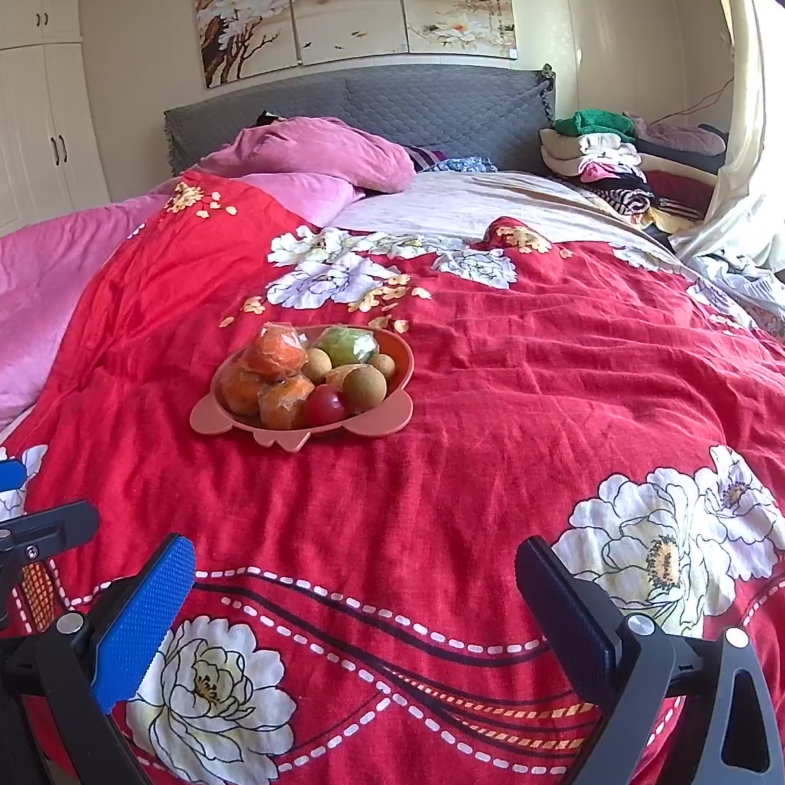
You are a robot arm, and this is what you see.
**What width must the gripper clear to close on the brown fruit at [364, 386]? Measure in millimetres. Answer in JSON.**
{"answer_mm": 27}

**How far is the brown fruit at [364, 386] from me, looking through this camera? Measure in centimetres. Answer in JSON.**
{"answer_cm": 24.4}

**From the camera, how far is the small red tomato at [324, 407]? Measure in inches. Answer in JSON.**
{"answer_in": 9.8}

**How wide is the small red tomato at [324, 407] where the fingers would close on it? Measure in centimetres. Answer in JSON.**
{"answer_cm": 2.6}

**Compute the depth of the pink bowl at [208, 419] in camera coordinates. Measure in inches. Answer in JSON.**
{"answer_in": 10.7}

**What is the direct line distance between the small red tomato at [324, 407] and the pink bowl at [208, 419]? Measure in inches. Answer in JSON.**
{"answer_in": 3.5}

